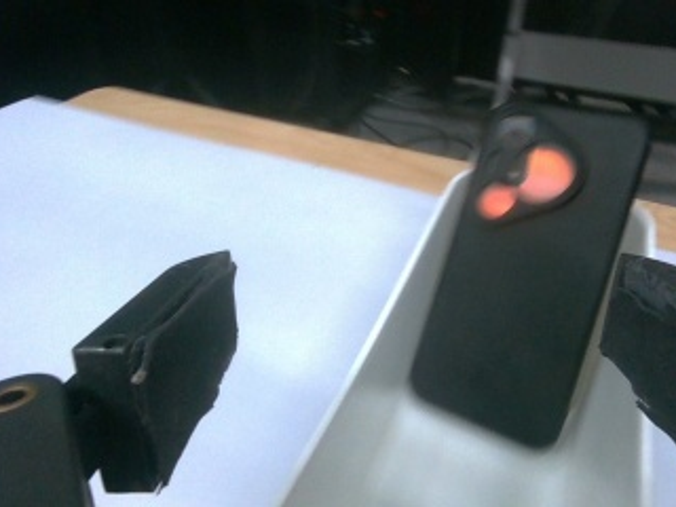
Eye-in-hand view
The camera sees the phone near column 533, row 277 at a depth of 205 millimetres.
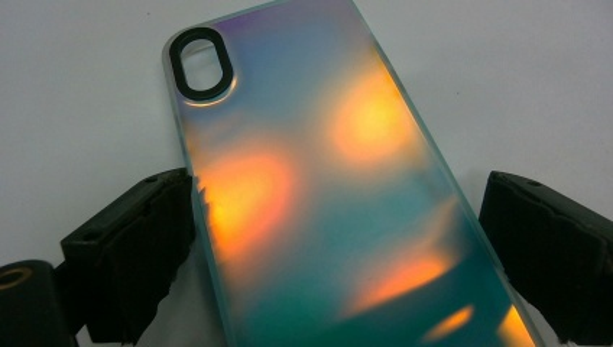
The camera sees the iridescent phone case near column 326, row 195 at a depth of 89 millimetres.
